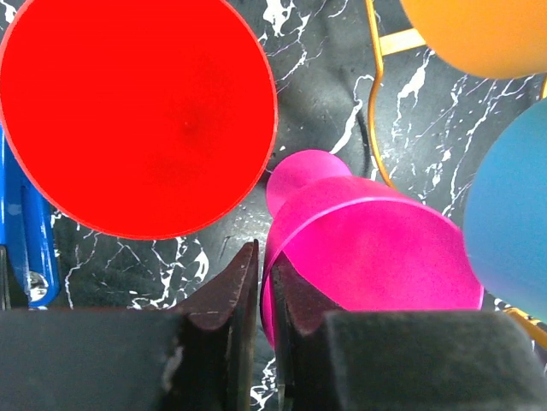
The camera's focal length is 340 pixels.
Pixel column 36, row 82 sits 0.11 m from the camera.
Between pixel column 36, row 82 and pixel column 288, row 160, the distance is 0.19 m.
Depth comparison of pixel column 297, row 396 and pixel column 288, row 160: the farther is pixel column 288, row 160.
